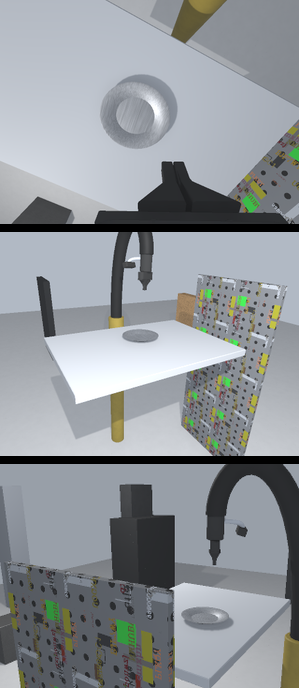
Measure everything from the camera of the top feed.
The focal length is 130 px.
Is the camera closer to the spot at (215, 54) than to the spot at (144, 126)? True or false?

false

depth of the plate at (134, 115)

31.8 cm

Measured from the camera, is the spot at (11, 5) farther than the spot at (262, 151)? True or false?

false

